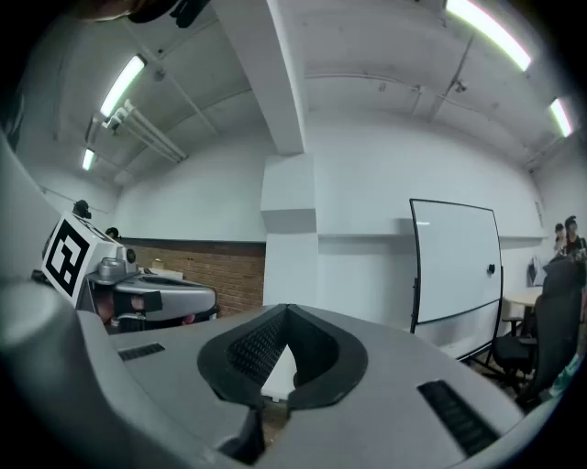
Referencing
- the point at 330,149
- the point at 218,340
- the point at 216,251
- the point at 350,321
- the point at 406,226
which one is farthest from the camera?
the point at 216,251

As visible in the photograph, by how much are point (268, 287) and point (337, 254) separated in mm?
632

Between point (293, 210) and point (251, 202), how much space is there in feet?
1.759

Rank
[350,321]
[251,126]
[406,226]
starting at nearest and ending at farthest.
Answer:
[350,321], [406,226], [251,126]

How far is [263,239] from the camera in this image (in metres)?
1.193

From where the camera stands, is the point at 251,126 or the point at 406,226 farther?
the point at 251,126

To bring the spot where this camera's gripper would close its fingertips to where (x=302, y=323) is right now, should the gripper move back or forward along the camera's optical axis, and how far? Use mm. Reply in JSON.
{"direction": "back", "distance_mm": 24}

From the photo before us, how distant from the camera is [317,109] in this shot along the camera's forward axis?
1404 mm

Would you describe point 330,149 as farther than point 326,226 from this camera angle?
Yes

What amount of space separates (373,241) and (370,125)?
1.300 metres

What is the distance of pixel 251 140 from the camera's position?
1515 mm

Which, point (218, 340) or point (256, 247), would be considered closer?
point (218, 340)

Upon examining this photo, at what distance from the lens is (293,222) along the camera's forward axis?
1028 mm

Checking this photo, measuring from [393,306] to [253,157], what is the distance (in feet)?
6.703

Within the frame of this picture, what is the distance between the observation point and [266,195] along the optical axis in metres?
1.033

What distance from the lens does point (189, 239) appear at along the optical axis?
138.9 cm

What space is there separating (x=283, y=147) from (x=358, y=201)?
0.752m

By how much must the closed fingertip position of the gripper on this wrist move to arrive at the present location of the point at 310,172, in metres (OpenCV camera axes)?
(0.145, -0.534, 0.893)

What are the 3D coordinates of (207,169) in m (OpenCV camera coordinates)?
(-1.124, -0.888, 1.577)

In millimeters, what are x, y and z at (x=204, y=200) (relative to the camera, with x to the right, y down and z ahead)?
(-1044, -422, 1459)

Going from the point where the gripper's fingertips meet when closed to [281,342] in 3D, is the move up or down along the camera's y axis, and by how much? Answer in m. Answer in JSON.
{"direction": "down", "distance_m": 0.027}

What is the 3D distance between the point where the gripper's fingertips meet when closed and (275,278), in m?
0.985

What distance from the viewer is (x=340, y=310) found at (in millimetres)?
1051

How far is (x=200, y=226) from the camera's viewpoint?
1387mm

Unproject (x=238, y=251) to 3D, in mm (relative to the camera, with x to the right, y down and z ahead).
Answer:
(-560, 163, 1374)

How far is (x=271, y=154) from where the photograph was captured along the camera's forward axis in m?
1.388

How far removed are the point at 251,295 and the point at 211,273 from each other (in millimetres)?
555
